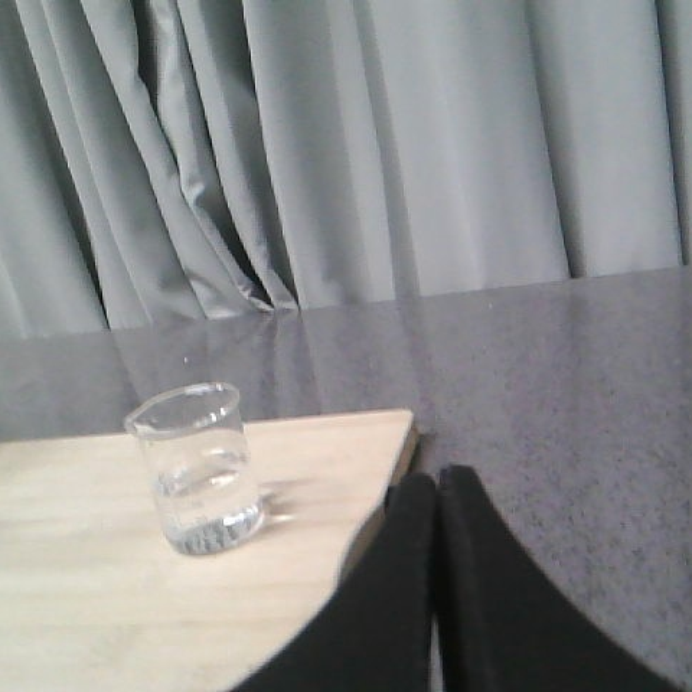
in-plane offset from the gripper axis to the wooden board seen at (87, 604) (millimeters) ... left 144; down 138
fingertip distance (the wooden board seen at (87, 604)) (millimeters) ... 243
